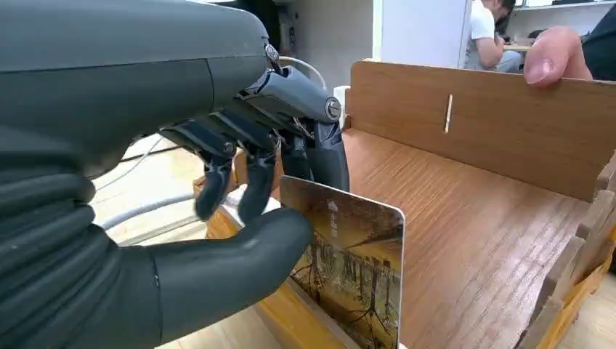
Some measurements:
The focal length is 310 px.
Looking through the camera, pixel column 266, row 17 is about 0.681 meters away.
